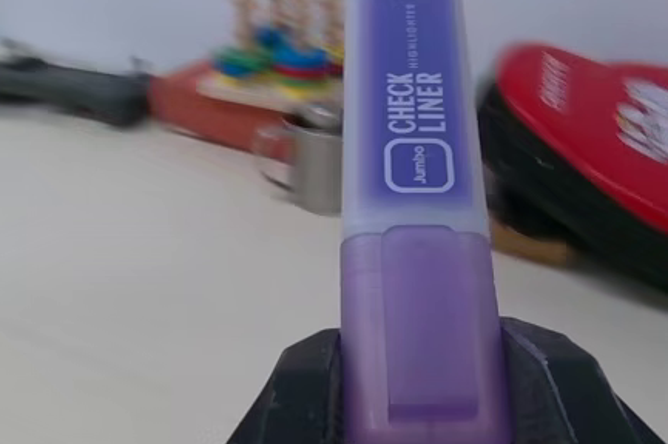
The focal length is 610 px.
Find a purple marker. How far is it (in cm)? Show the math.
Pixel: (415, 205)
Edge pixels: (343, 207), (485, 201)
Apparent size = sqrt((485 - 343)^2 + (207 - 201)^2) = 142 px
True size: about 2.5 cm
Depth = focal length * true size / apparent size = 610 * 2.5 / 142 = 10.7 cm
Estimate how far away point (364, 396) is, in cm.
9.0
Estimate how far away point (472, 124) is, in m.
0.116
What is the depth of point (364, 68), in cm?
12.0
